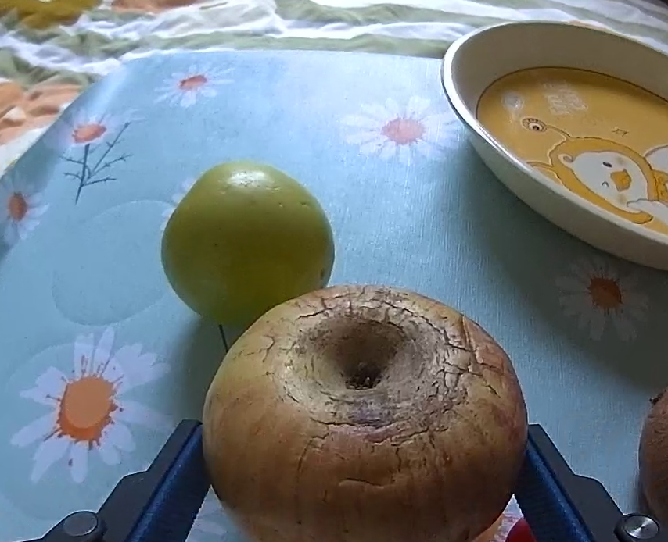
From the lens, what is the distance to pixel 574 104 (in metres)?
0.239

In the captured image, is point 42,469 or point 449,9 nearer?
point 42,469

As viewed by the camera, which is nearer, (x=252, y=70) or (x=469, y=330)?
(x=469, y=330)

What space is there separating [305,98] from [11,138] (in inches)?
23.83

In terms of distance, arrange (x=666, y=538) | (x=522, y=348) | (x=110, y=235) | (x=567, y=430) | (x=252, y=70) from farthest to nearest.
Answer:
1. (x=252, y=70)
2. (x=110, y=235)
3. (x=522, y=348)
4. (x=567, y=430)
5. (x=666, y=538)

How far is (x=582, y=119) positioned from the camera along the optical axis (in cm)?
23.0

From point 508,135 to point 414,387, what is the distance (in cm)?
17.5

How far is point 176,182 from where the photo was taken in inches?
8.85

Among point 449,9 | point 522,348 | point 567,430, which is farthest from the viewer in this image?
point 449,9

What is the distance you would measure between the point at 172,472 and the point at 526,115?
0.233 meters

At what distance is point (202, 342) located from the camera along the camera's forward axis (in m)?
0.167

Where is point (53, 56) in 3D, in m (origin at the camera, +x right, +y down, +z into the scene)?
(-0.570, -0.440, 0.784)

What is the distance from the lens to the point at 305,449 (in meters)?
0.077

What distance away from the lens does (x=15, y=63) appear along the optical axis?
74.9cm

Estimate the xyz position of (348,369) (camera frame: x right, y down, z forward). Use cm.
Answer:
(0.3, 2.0, 9.5)

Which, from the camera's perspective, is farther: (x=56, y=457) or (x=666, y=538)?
(x=56, y=457)

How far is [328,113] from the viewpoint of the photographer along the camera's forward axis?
0.252m

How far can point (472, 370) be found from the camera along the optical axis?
0.089 metres

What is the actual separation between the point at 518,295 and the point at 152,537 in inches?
5.78

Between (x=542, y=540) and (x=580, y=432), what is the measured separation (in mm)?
68

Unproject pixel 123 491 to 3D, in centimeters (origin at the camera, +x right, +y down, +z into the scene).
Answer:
(-4.1, 4.2, 7.9)

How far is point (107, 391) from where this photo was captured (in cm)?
15.6

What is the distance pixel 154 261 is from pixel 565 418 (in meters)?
0.169
